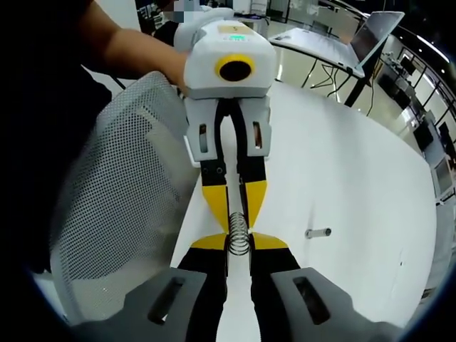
- What's the spring's width in millimetres? Format: JSON
- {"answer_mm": 17}
